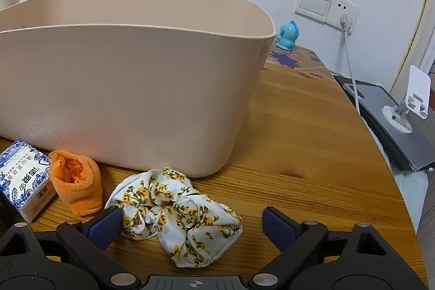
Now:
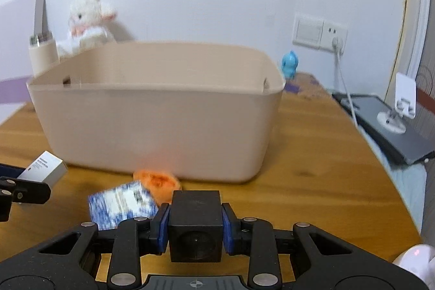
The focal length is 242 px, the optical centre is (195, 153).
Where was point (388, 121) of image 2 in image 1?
[394, 117]
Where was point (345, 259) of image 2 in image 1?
on the gripper
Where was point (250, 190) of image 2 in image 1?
[210, 191]
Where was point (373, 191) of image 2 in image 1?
[378, 207]
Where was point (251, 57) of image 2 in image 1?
[236, 11]
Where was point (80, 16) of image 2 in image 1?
out of view
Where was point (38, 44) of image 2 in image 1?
out of view
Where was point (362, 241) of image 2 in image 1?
hidden
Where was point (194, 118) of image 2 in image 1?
[114, 78]
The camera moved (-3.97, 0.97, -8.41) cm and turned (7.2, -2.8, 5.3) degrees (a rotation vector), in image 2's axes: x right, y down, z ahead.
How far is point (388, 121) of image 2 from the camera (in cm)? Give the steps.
Same point in image 1: (394, 117)
Lens distortion: too large to triangulate
Estimated depth ≈ 48.6 cm
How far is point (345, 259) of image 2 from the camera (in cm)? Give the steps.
Same point in image 1: it moves with the camera, so can't triangulate
Estimated depth ≈ 5.9 cm
